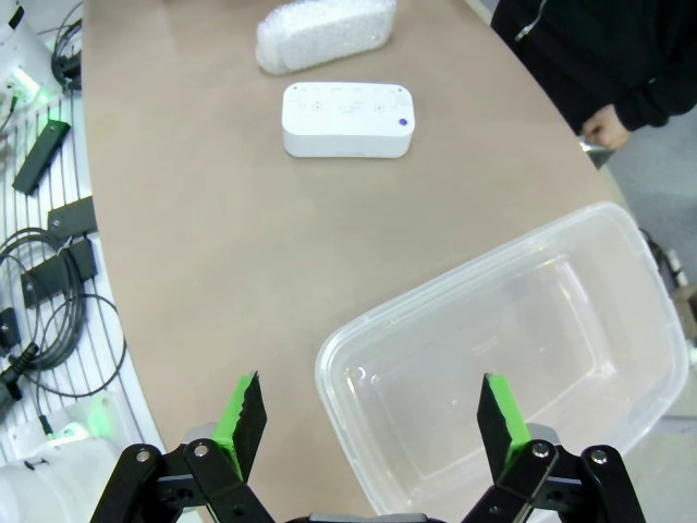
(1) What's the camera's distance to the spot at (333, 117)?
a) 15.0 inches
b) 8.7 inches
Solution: a) 15.0 inches
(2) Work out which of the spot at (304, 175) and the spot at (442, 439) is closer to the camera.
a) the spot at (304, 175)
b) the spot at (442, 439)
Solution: b) the spot at (442, 439)
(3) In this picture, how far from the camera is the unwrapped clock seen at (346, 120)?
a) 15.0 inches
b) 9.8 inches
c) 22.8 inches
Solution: a) 15.0 inches
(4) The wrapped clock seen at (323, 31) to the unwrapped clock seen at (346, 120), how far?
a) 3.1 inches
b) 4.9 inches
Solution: b) 4.9 inches
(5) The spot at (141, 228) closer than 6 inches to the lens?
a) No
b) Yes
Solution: a) No
